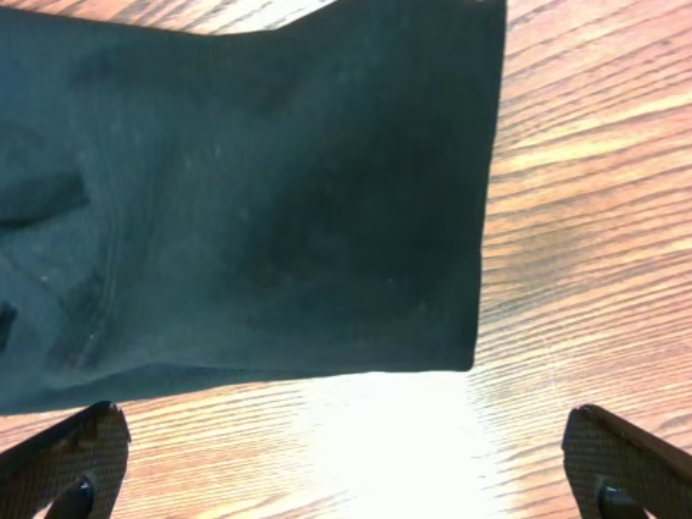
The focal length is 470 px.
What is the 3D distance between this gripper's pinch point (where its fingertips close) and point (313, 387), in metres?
0.171

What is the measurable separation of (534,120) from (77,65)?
206 millimetres

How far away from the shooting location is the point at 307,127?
208 millimetres

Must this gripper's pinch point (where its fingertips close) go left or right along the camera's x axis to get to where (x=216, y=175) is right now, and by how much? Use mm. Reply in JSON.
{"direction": "left", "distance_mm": 60}

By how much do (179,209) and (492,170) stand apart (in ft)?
0.489

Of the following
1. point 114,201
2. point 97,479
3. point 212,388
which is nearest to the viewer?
point 97,479

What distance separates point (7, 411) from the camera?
10.57 inches

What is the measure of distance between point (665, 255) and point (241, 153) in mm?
204

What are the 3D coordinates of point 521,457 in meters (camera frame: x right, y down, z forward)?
(0.100, 0.113, 0.266)

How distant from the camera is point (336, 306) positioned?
0.236 meters

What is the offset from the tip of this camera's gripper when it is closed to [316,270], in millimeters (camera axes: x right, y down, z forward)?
(-14, -29, 137)

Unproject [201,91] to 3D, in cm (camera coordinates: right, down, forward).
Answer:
(-6.5, -7.5, 20.7)

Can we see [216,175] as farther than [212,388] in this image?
No

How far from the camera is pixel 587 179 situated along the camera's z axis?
0.212 meters

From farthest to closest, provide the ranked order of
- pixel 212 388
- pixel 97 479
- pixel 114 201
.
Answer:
pixel 212 388, pixel 114 201, pixel 97 479

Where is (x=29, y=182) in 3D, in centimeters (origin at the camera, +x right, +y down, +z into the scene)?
(-15.3, -3.7, 22.4)

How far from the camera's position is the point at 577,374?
0.245 meters

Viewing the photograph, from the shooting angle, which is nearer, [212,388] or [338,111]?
[338,111]

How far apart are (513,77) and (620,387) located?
169mm

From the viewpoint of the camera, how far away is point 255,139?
21.1 cm

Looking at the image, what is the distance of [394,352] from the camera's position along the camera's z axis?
0.245m

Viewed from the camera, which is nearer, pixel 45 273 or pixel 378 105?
pixel 378 105

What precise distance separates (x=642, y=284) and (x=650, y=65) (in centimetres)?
10.0

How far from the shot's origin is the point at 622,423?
0.081m

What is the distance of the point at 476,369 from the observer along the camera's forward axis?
0.818 ft

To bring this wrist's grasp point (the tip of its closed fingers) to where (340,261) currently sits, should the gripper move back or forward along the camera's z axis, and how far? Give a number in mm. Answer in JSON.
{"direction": "forward", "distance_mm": 136}
